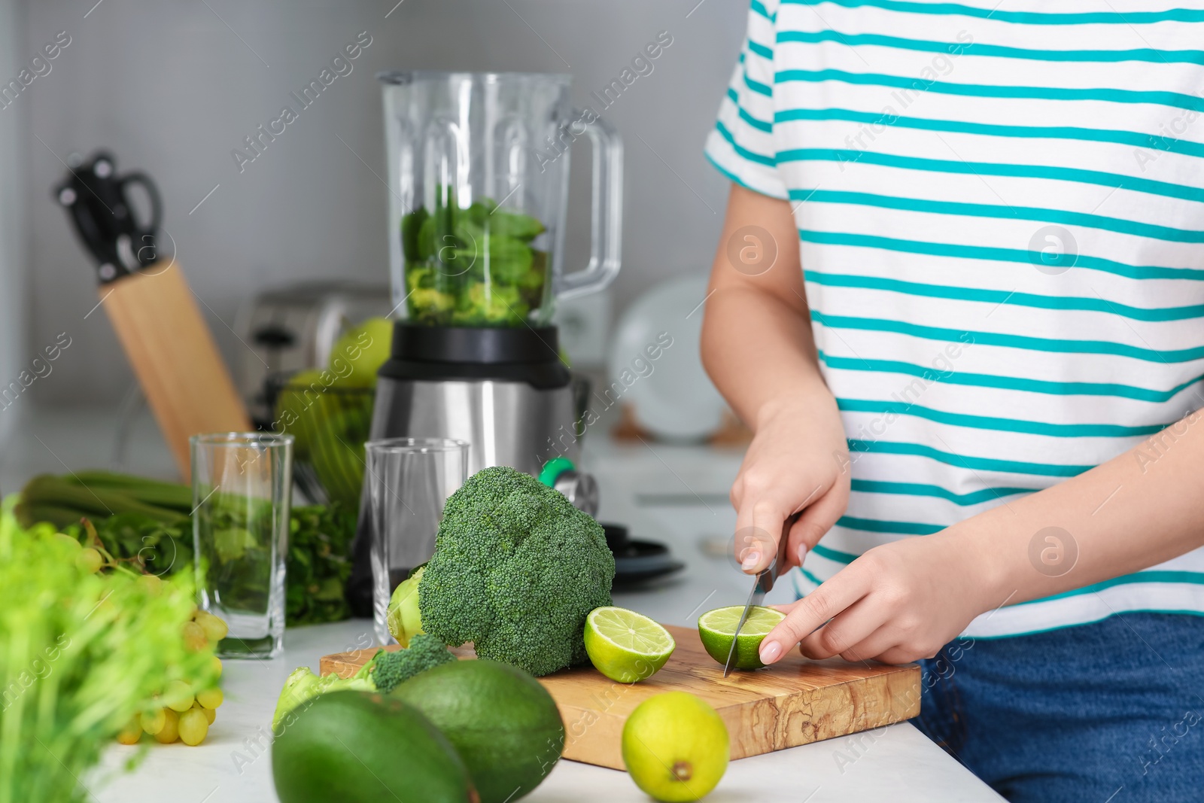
From the viewpoint of this photo, the broccoli floret at [515, 573] is 0.964m away.
The distance between the lens and the drinking glass at [242, 536] is 1.079m.
Given the surface at [1023, 311] and the blender at [487, 272], the farther one from the lens is the blender at [487, 272].
Depth-wise, of the surface at [1068, 542] and the surface at [871, 6], the nearer is the surface at [1068, 542].
From the broccoli floret at [515, 573] to the surface at [879, 46] it is 0.447m.
The real-world distance between the blender at [487, 272] and the drinking glass at [242, 536] is approximately 0.305m.
The surface at [879, 46] sits 1.137m from the camera.
